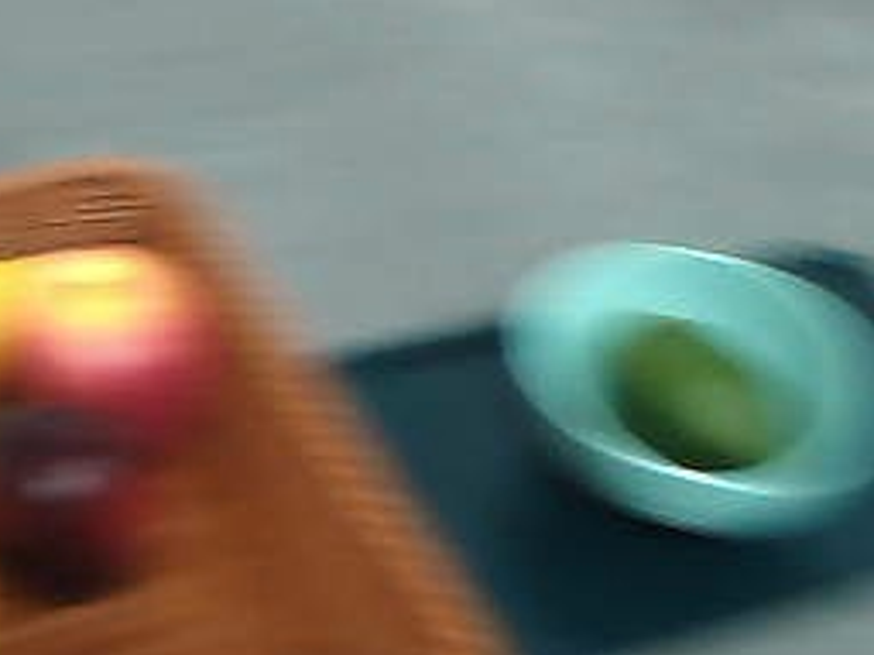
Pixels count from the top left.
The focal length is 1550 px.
Which half of the picture would contain the avocado, right or left, after a flip that keeps the left and right edges where they are?
right
To move the avocado farther from the middle of the picture, which way would it have to go, left or right?
right
